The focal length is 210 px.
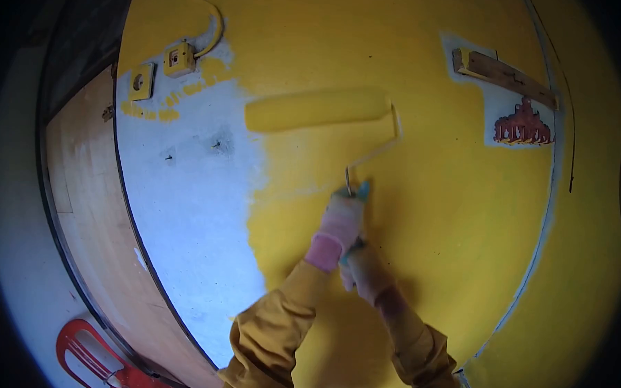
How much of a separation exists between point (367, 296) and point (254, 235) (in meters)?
0.255

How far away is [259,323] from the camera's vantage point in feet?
0.776

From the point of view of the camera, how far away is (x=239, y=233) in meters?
0.425

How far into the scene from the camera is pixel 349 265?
0.301m

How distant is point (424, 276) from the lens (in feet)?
1.515

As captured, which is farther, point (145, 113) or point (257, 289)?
point (257, 289)

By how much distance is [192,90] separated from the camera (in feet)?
1.084

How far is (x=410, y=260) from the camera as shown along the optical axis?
45.3 centimetres

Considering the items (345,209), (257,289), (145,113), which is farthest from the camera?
(257,289)

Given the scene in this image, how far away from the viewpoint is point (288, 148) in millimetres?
380

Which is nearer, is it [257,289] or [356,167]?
[356,167]

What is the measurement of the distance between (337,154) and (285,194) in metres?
0.124

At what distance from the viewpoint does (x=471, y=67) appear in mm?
289

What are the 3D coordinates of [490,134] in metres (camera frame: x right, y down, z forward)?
(0.453, -0.145, 0.374)

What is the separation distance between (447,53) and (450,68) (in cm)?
3.8

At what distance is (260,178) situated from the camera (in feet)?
1.295

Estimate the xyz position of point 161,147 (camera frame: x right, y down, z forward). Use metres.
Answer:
(-0.317, -0.097, 0.362)

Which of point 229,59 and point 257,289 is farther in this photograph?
point 257,289

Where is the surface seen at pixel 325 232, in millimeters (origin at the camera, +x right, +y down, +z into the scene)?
(21, 53, 292)

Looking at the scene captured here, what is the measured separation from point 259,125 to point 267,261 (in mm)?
283

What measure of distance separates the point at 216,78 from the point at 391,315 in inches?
19.81

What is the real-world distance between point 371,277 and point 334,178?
196 mm

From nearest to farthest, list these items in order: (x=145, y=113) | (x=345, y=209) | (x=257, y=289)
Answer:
1. (x=345, y=209)
2. (x=145, y=113)
3. (x=257, y=289)
